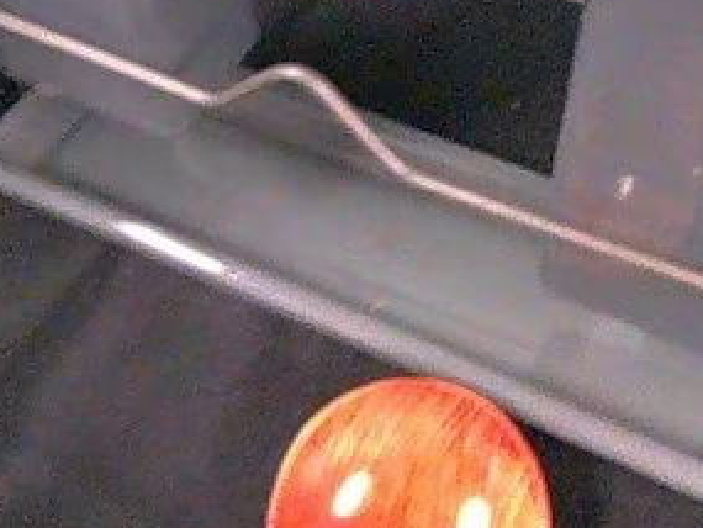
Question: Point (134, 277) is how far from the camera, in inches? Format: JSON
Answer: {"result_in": 10.7}

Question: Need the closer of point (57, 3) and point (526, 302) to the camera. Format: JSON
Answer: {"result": "point (57, 3)"}

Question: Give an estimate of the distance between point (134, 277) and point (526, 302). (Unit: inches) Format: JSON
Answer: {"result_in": 4.2}

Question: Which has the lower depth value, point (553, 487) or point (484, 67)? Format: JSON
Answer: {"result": "point (553, 487)"}

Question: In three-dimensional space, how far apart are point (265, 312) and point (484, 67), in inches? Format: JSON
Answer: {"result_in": 4.2}

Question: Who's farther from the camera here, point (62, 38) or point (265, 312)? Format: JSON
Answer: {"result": "point (265, 312)"}

